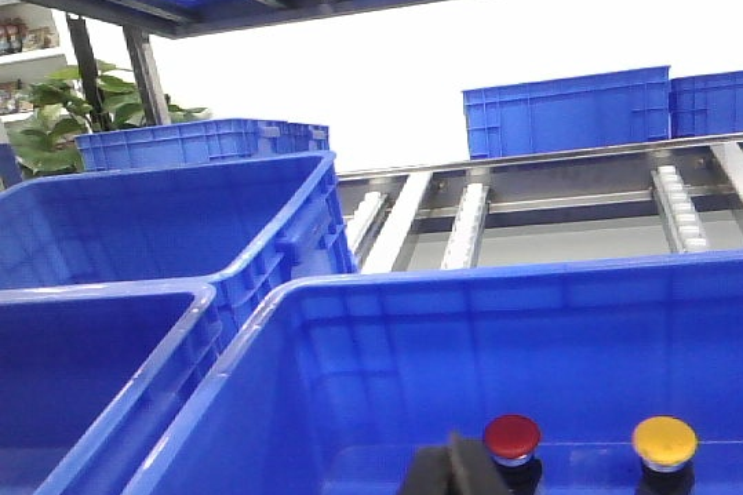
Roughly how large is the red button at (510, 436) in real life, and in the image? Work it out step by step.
Actual size ≈ 3.8 cm
Edges: (484, 436), (541, 436)
Apparent size = 541 - 484 = 57 px
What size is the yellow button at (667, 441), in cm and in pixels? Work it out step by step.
Actual size ≈ 3.8 cm
Edges: (633, 441), (696, 441)
Apparent size = 696 - 633 = 63 px
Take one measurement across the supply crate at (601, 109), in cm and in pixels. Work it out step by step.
Actual size ≈ 41.6 cm
Edges: (467, 124), (667, 102)
Apparent size = √((667 - 467)² + (124 - 102)²) = 201 px
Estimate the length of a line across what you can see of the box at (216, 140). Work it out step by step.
Actual size ≈ 68.3 cm
Edges: (83, 155), (327, 128)
Apparent size = √((327 - 83)² + (155 - 128)²) = 245 px
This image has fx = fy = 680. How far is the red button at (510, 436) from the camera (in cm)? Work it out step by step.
Distance = focal length · actual size / apparent size = 680 · 3.8 / 57 = 45.3 cm
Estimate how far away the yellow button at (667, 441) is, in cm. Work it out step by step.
Distance = focal length · actual size / apparent size = 680 · 3.8 / 63 = 41.0 cm
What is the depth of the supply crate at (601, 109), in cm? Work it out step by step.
Distance = focal length · actual size / apparent size = 680 · 41.6 / 201 = 140.7 cm
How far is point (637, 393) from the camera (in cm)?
51.0
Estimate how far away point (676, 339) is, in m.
0.481
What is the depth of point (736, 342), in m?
0.476
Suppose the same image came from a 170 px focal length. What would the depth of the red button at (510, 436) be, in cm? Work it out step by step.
Distance = focal length · actual size / apparent size = 170 · 3.8 / 57 = 11.3 cm
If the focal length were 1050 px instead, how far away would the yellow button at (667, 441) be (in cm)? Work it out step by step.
Distance = focal length · actual size / apparent size = 1050 · 3.8 / 63 = 63.3 cm
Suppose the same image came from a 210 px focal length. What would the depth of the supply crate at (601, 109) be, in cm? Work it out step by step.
Distance = focal length · actual size / apparent size = 210 · 41.6 / 201 = 43.5 cm
